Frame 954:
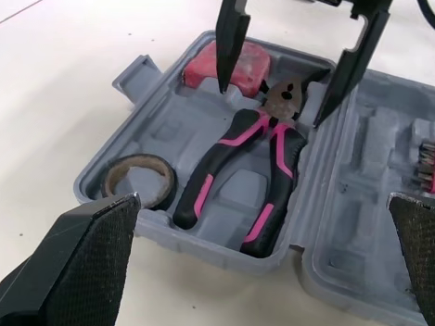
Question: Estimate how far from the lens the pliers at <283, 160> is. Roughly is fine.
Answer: 22 cm

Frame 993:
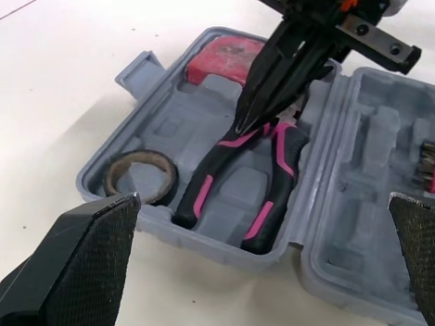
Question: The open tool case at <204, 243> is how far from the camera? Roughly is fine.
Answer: 18 cm

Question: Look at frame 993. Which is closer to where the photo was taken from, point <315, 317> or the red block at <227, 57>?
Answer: point <315, 317>

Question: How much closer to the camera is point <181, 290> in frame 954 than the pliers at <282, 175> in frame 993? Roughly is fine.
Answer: 3 cm

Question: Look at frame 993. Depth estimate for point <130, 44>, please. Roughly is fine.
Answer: 33 cm

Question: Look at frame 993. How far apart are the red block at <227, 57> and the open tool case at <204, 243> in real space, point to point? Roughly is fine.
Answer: 16 cm

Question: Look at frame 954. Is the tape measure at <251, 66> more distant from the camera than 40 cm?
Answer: no

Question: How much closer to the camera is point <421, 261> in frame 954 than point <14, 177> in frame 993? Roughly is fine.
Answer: 14 cm

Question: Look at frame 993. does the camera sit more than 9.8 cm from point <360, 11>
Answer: yes

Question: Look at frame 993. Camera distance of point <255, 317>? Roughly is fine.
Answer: 17 cm

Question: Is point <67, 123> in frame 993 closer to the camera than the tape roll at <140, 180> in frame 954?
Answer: no

